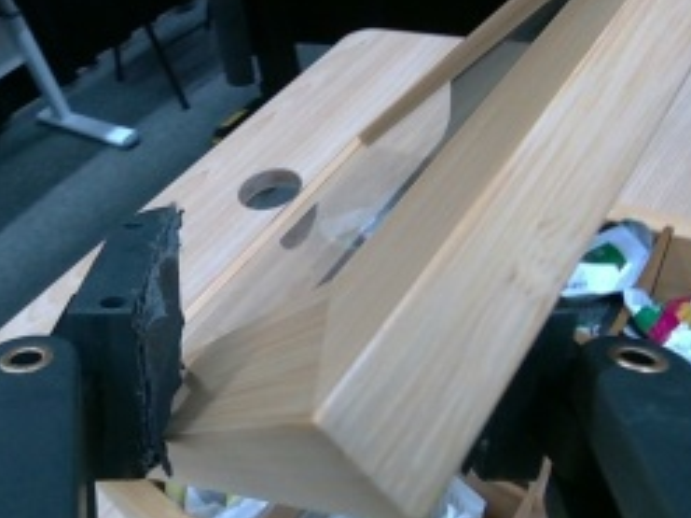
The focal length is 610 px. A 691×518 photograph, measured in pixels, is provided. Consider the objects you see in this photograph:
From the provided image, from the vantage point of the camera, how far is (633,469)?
0.067 meters

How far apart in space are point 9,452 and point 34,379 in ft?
0.042

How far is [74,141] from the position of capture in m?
1.896

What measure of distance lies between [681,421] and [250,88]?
1990 millimetres

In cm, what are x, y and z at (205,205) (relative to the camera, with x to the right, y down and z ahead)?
(-10.9, -4.1, 46.2)

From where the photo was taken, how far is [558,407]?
0.087m

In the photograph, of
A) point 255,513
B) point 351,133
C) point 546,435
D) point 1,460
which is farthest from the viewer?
point 351,133

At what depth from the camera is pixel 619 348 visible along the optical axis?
0.084 metres

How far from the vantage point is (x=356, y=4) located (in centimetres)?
127.8

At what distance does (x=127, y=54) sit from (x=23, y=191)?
0.832 meters

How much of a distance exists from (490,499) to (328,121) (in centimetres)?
37.3

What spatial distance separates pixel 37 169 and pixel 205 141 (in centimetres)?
56.8

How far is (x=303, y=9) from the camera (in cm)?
142.5

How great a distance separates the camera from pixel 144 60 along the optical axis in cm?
223.9

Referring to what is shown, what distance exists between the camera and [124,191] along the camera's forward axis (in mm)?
1658

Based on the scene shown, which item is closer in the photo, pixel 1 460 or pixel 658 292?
pixel 1 460

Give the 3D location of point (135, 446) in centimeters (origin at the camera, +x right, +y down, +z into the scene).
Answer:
(-3.0, 2.7, 8.3)

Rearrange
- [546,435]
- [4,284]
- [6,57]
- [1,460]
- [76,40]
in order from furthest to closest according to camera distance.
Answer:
1. [76,40]
2. [6,57]
3. [4,284]
4. [546,435]
5. [1,460]

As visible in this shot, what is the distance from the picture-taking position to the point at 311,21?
1.429m

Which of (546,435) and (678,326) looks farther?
(678,326)

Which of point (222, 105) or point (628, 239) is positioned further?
point (222, 105)

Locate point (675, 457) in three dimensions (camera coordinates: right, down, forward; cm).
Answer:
(3.2, 2.0, 6.6)

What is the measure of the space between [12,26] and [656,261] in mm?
1958
